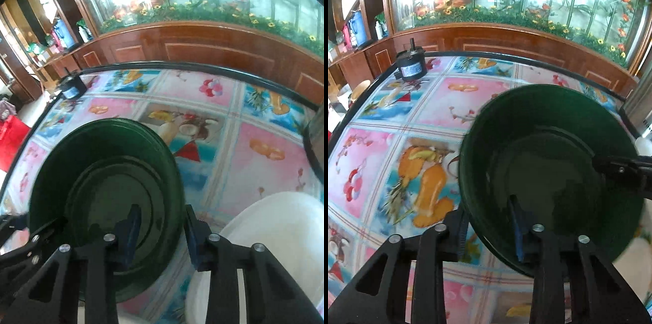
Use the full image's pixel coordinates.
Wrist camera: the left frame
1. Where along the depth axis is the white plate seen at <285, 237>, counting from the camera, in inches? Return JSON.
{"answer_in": 4.1}
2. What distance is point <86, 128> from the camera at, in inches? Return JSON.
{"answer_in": 6.3}
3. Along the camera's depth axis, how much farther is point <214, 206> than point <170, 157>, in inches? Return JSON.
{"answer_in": 1.2}
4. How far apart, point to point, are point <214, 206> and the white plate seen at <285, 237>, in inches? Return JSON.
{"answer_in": 3.6}
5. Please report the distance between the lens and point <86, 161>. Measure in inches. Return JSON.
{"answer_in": 7.1}
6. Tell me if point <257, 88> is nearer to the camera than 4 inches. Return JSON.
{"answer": false}
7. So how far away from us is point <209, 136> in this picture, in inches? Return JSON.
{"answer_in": 7.5}
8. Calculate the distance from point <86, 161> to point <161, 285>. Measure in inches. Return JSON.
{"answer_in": 6.7}
